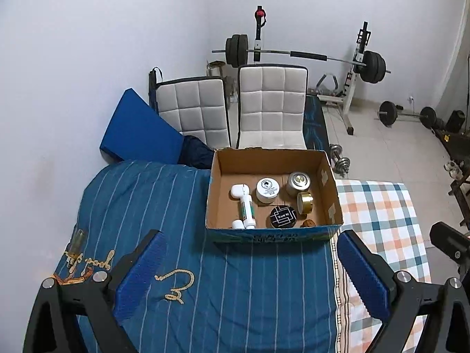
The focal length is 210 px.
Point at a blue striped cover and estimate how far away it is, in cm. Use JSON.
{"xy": [145, 197], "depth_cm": 60.0}
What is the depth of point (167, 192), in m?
0.62
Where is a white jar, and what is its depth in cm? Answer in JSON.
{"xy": [268, 189], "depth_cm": 60.3}
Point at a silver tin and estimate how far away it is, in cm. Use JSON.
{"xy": [297, 182], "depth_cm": 59.6}
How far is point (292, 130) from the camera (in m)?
1.28
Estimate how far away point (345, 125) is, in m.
2.00
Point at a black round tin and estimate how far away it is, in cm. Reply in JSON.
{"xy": [281, 216], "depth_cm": 55.5}
